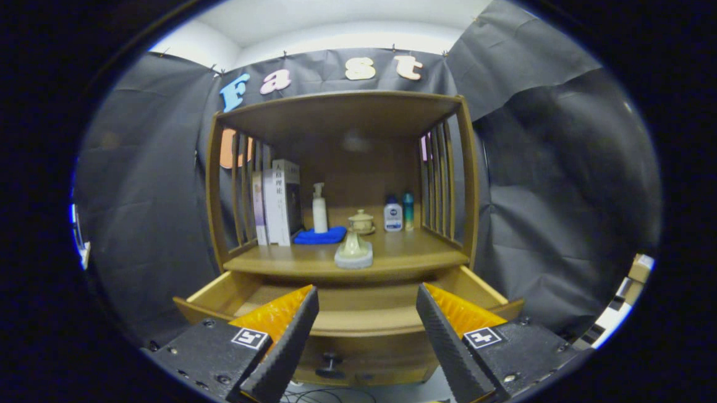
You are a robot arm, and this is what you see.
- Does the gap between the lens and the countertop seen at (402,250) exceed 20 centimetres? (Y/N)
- Y
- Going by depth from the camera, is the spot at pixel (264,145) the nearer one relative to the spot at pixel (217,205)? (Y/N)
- N
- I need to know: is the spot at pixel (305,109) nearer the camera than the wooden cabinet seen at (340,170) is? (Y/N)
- Y
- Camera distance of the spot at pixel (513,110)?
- 61.5 centimetres
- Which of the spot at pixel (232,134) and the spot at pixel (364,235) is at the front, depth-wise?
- The spot at pixel (364,235)
